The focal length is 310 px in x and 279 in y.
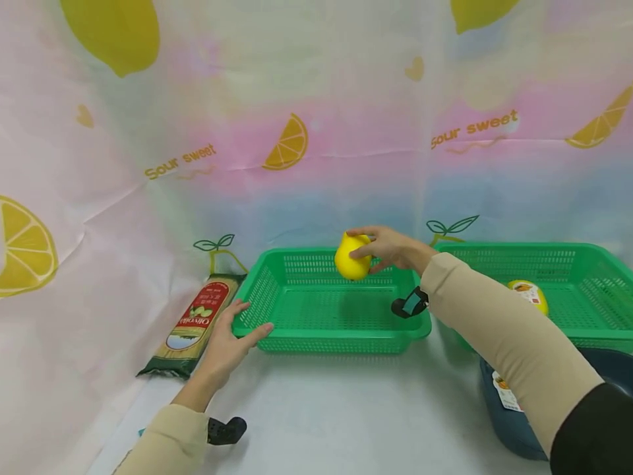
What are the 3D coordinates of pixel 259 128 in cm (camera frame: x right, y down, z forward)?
(-10.3, -22.1, 57.6)

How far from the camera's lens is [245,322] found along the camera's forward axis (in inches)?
22.47

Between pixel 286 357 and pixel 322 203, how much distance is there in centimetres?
33.4

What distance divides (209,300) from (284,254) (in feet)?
0.630

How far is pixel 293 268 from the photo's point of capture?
0.718 meters

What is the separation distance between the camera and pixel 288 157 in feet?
1.996

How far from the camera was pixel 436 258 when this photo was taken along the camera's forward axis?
37.5cm

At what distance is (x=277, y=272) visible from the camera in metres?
0.708

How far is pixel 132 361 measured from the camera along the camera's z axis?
1.787 feet

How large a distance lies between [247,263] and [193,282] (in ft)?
0.409

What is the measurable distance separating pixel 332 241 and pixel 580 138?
492 mm

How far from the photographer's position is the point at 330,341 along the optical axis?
0.566m

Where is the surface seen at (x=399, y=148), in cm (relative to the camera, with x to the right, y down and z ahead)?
(15.6, -18.5, 57.1)

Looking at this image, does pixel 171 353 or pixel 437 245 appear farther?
pixel 437 245

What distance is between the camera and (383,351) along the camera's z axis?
532 mm

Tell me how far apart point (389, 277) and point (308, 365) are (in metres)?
0.269

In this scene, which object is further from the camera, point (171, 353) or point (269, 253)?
point (269, 253)

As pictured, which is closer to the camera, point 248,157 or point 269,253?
point 248,157

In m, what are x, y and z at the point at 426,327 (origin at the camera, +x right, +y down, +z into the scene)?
(0.168, 0.153, 0.461)

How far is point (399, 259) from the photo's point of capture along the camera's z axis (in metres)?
0.448

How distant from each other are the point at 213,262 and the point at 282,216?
0.775 feet
